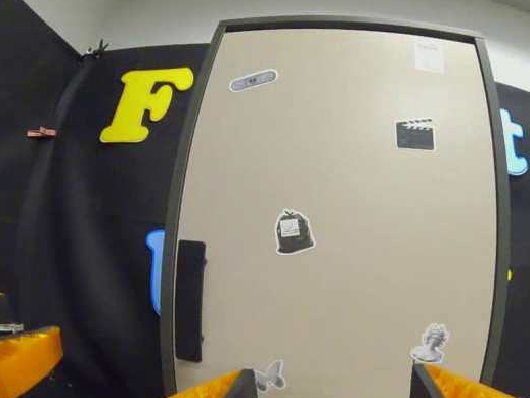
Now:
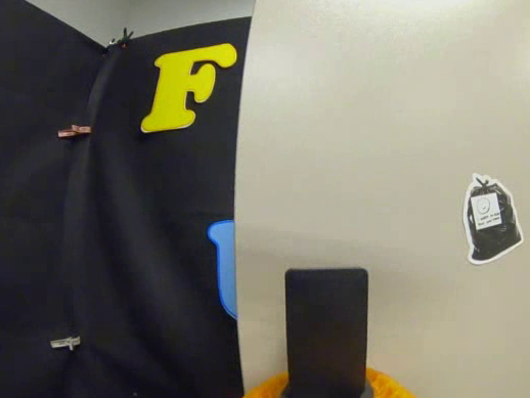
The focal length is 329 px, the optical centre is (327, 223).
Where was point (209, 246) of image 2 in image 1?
[146, 251]
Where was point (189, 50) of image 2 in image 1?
[153, 70]
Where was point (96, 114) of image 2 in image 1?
[63, 118]
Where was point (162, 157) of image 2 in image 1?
[114, 166]
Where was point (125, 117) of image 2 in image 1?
[88, 125]
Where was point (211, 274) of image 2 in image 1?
[145, 276]
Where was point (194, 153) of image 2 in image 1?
[142, 166]
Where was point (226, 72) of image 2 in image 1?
[181, 94]
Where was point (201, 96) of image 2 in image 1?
[155, 115]
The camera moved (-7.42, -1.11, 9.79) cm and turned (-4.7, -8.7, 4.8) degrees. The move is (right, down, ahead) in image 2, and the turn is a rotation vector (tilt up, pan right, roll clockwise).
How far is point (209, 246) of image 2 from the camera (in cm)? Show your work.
Same point in image 1: (146, 251)
Lens distortion: too large to triangulate
Estimated depth ≈ 73.2 cm
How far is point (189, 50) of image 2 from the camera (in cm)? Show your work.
Same point in image 1: (153, 70)
Lens distortion: too large to triangulate
Estimated depth ≈ 76.7 cm
